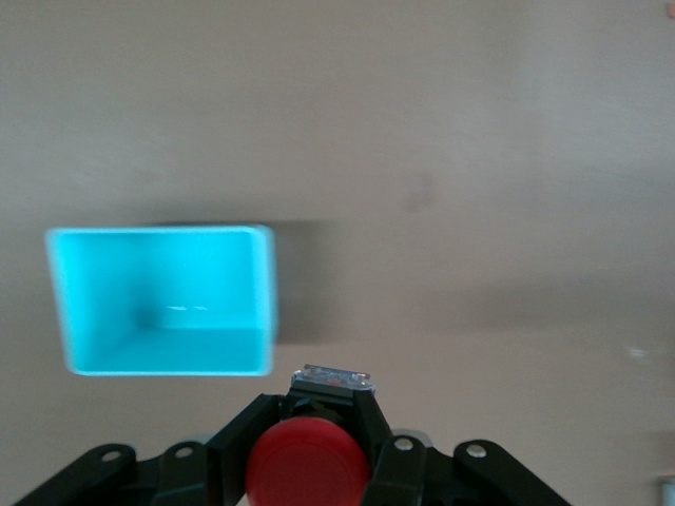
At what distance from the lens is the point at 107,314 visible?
31.9 centimetres

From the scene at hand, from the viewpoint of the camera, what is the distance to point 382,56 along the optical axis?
31.8 cm

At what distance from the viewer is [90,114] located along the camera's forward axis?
0.33 m

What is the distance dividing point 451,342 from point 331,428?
265 mm

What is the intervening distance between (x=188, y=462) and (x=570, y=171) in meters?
0.34

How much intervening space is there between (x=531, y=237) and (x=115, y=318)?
0.35 meters

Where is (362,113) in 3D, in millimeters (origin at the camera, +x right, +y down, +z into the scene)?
(17, -116, 327)

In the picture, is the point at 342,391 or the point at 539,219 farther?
the point at 539,219

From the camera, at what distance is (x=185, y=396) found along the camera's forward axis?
38.1 centimetres

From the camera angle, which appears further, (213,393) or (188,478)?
(213,393)

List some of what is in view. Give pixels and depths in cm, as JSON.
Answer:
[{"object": "empty blue bin", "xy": [159, 307], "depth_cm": 36.3}, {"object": "red button", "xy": [309, 461], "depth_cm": 11.6}]

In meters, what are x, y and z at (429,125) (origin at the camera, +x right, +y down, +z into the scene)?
(0.071, -0.106, 0.328)

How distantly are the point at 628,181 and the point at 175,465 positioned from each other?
0.38 m

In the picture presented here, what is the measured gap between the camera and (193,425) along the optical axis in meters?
0.39

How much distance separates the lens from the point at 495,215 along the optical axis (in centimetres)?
34.1

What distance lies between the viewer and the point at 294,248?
1.148 ft

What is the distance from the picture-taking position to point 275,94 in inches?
12.81

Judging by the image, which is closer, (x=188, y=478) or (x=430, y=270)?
(x=188, y=478)
